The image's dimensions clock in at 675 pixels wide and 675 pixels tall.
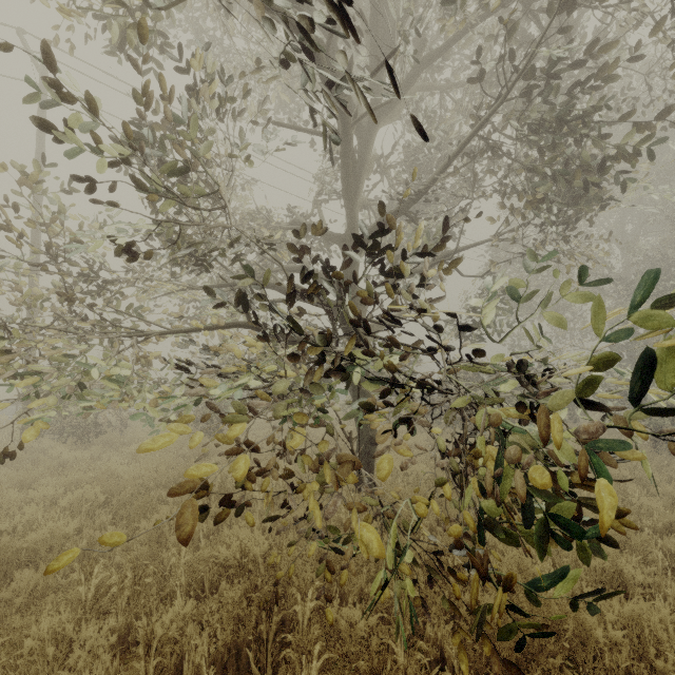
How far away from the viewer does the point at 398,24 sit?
14.8ft

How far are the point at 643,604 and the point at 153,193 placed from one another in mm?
6119

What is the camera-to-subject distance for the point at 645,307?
37.9 feet

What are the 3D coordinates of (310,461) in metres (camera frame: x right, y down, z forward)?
(-0.17, 0.77, 2.11)

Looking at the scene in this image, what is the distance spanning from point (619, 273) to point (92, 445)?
2249 cm

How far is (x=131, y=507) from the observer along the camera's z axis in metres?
6.37

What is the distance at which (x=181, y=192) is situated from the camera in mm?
3242

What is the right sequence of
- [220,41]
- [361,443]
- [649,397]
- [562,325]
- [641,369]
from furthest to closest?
[649,397]
[220,41]
[361,443]
[562,325]
[641,369]

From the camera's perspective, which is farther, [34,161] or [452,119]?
[452,119]

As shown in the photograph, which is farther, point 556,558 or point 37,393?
point 556,558

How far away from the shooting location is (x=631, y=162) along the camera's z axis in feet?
14.8

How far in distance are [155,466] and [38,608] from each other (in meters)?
3.57

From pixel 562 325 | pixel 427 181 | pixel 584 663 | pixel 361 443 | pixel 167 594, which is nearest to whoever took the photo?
pixel 562 325

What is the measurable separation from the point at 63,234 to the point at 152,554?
4883 mm

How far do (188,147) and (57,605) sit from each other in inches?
187

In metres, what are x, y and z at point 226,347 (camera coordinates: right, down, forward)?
(-1.01, 0.09, 3.05)

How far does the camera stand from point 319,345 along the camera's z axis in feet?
7.09

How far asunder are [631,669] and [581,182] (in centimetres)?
604

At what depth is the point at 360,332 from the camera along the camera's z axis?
371 centimetres

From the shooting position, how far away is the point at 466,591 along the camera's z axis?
3.99m

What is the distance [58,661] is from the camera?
9.91 ft

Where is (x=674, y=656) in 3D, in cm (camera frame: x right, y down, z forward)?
(298, 282, 298)

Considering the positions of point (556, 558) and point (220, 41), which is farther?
point (220, 41)
